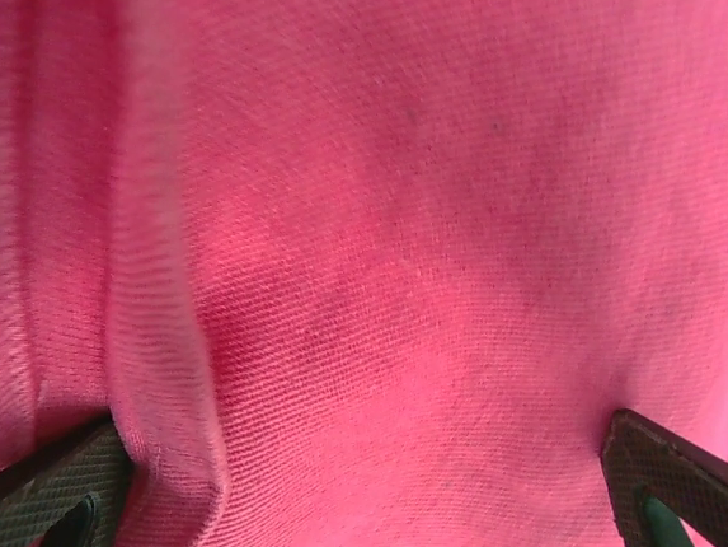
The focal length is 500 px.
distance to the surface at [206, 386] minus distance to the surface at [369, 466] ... -0.8 inches
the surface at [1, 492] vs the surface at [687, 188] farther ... The surface at [687, 188]
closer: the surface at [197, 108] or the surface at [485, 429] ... The surface at [197, 108]
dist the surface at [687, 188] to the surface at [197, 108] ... 3.9 inches
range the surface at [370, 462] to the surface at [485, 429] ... 1.1 inches
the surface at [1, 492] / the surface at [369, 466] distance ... 2.7 inches
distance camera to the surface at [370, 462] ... 4.3 inches
